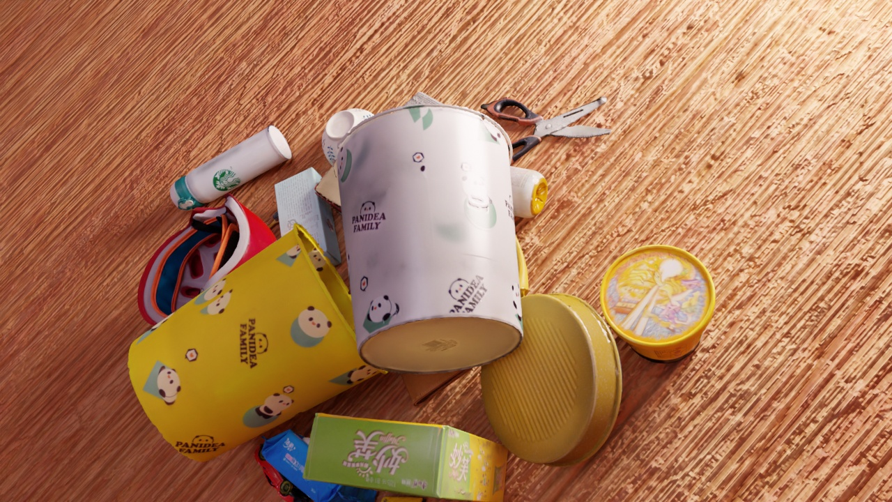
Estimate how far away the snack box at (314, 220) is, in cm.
103.4
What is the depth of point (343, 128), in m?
1.046
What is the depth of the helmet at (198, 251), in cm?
99.6
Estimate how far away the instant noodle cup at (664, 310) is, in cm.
73.3
